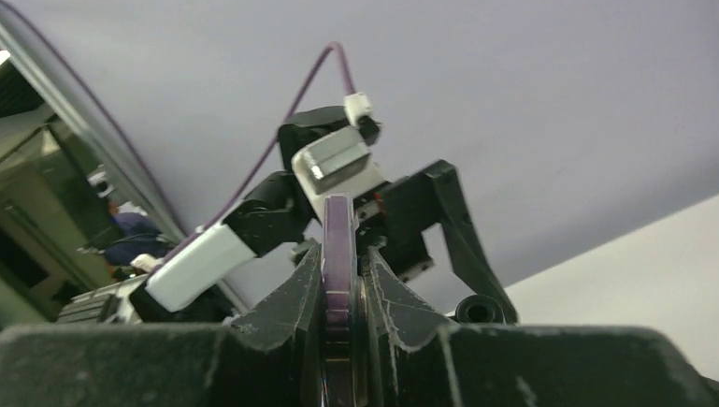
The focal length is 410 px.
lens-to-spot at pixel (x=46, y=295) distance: 181.6 inches
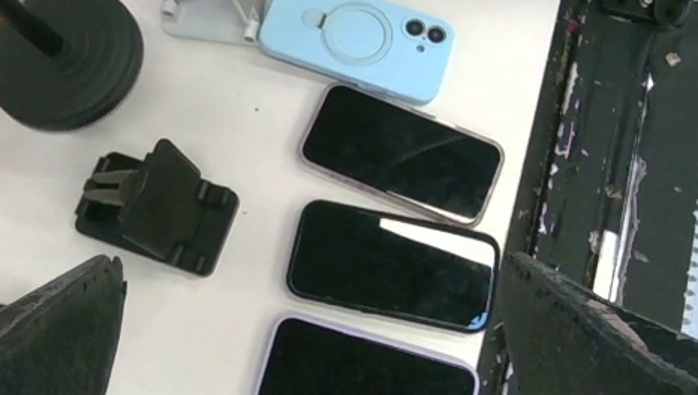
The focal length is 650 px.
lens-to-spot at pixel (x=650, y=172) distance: 20.1 inches
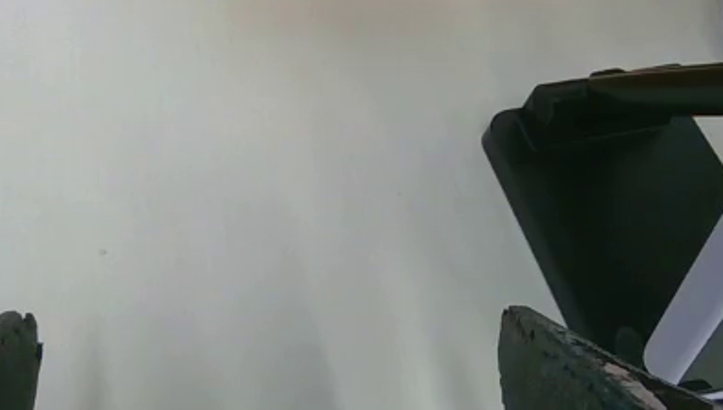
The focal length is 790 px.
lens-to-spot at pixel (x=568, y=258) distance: 9.1 inches
